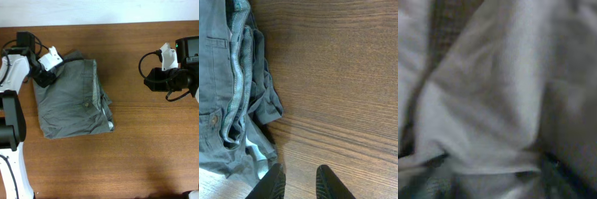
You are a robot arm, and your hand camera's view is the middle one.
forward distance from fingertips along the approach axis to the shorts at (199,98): 18.0 centimetres
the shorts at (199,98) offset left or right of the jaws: 14.3 centimetres to the left
